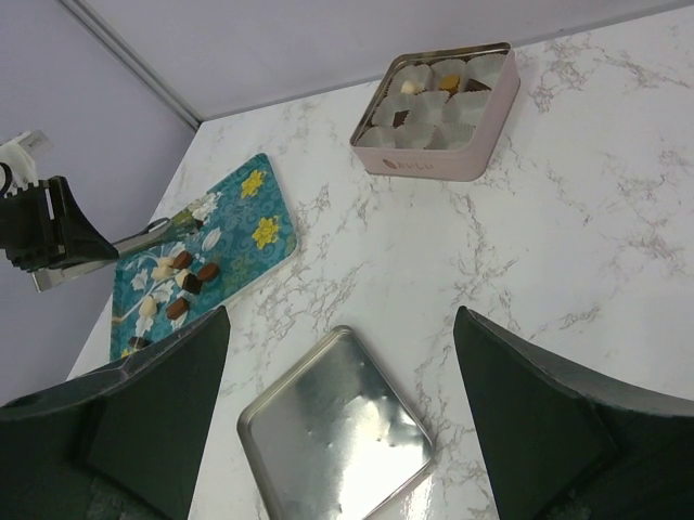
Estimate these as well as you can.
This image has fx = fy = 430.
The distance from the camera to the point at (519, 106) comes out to 21.5 in.
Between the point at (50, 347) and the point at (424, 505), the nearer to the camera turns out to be the point at (424, 505).
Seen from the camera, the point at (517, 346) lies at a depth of 4.1 in.
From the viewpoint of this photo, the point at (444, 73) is 23.8 in away.
